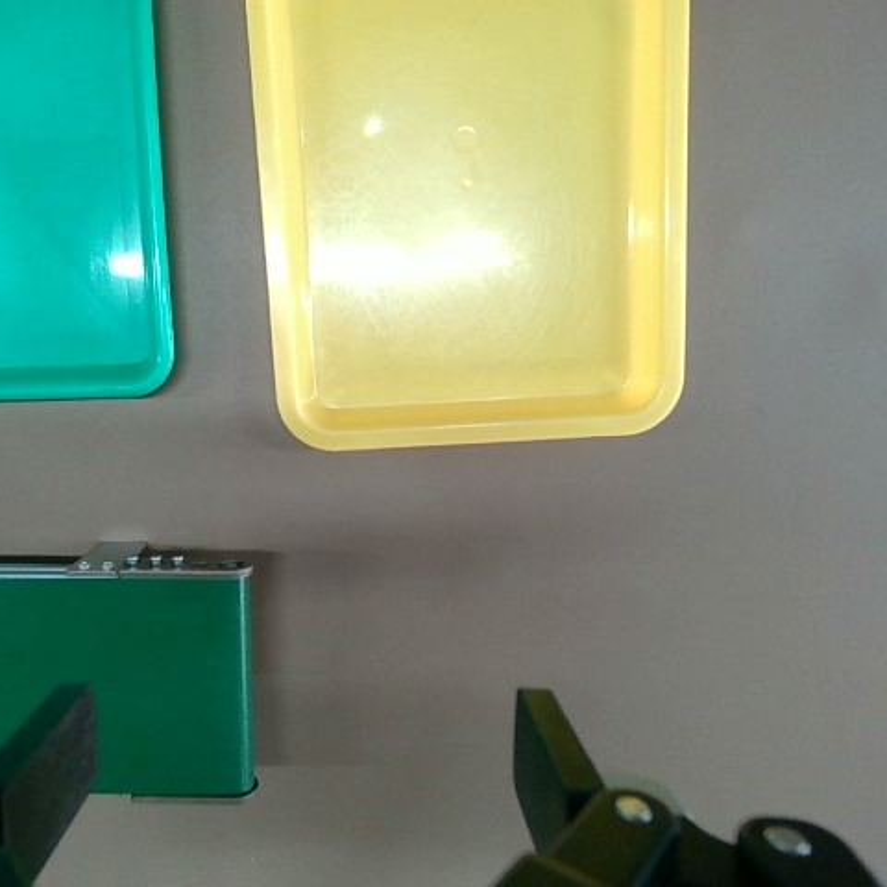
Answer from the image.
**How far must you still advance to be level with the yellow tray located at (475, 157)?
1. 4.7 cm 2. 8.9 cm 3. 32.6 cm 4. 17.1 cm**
3

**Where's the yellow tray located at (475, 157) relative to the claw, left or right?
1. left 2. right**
2

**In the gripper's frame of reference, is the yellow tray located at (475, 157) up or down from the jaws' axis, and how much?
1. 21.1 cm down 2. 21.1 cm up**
2

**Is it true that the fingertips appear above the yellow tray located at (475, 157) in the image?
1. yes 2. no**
2

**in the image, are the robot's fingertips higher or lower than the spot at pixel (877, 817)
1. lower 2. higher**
2

